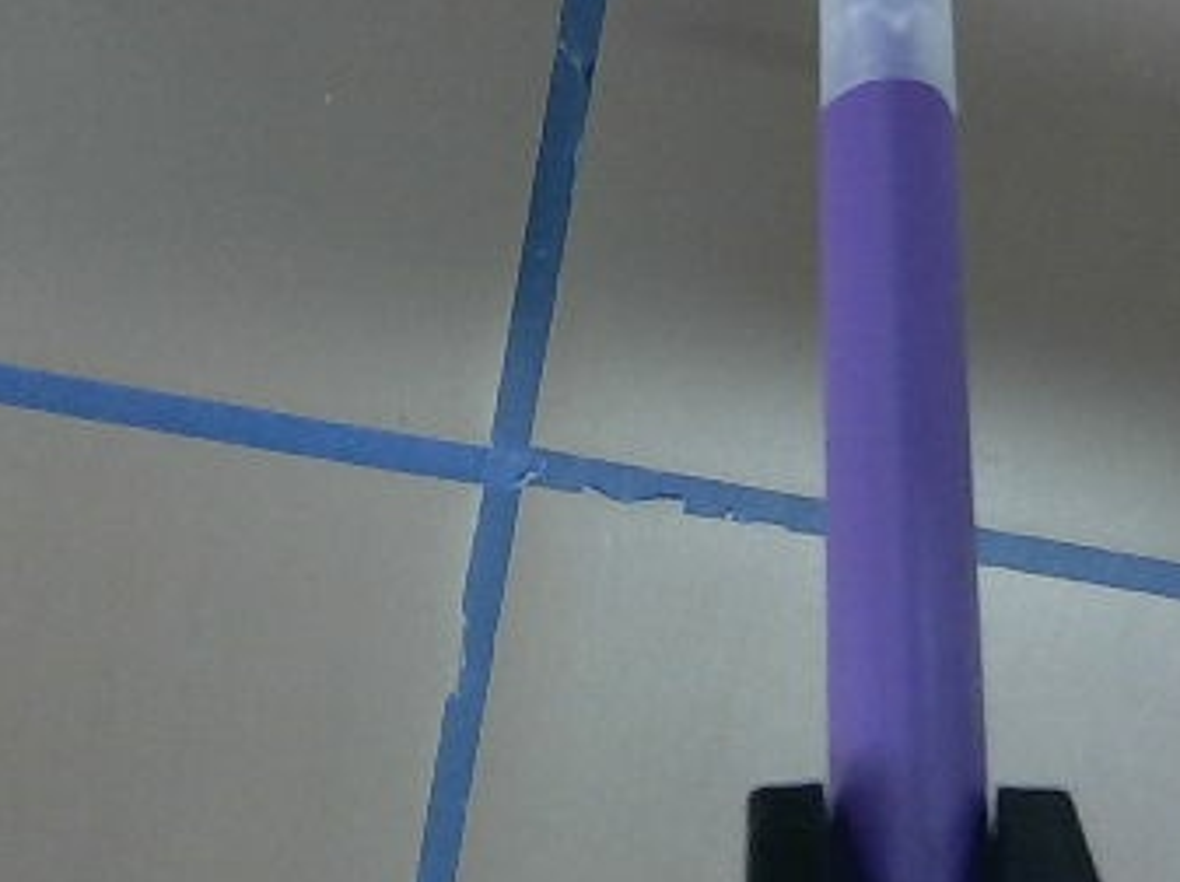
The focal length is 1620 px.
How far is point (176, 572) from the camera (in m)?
0.417
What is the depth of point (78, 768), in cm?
42.6
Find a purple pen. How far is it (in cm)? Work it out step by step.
Position in the image: (901, 509)
Opposite edges: (828, 445), (968, 440)
Apparent span = √((968 - 828)² + (445 - 440)²) = 140 px
True span ≈ 1.5 cm
Distance from the camera = focal length × true span / apparent span = 1620 × 1.5 / 140 = 17.4 cm
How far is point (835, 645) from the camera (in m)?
0.166
